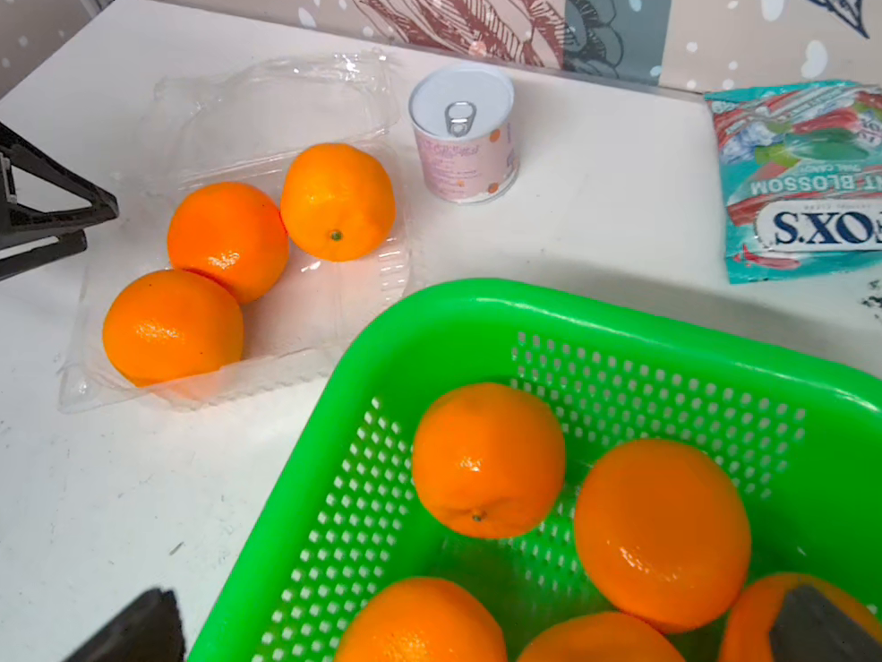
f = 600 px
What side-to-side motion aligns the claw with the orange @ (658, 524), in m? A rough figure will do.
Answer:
right by 0.07 m
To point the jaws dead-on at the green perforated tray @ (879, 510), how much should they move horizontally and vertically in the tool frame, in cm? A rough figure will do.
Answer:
right by 16 cm; down by 10 cm
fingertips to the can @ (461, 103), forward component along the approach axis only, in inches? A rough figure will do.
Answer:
14 in
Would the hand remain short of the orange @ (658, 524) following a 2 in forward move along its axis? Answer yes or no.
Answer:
yes
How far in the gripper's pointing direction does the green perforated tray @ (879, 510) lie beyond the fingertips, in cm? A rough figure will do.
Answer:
12 cm
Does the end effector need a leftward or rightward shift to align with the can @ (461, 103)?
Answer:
left
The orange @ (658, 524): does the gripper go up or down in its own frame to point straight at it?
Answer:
down
